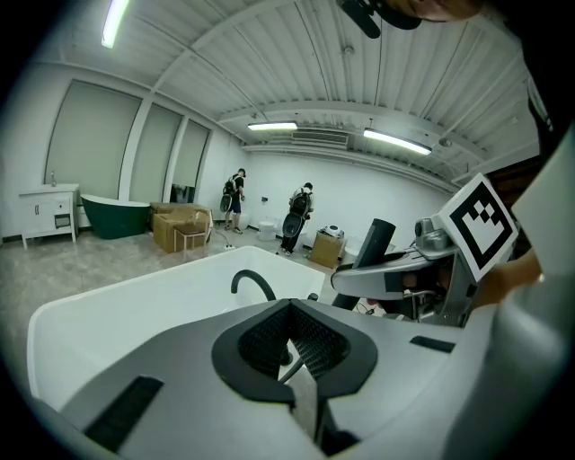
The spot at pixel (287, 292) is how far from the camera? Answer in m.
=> 1.06 meters
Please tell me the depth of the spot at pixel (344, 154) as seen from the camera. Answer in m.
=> 2.74 meters
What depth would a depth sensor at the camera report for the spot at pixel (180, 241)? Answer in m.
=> 1.69 meters
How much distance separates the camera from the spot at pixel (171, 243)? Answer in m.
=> 1.61 meters
